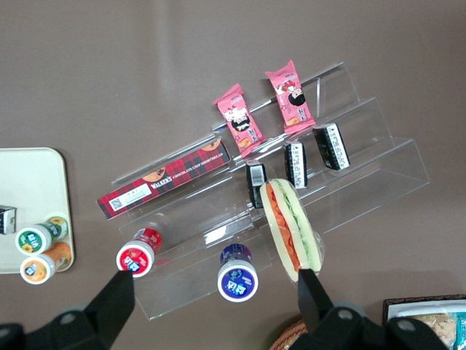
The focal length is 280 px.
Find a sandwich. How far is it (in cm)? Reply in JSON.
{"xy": [292, 229], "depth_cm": 38.3}
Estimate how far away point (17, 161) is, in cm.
57.1
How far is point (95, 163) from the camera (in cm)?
57.8
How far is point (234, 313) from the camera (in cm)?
63.4
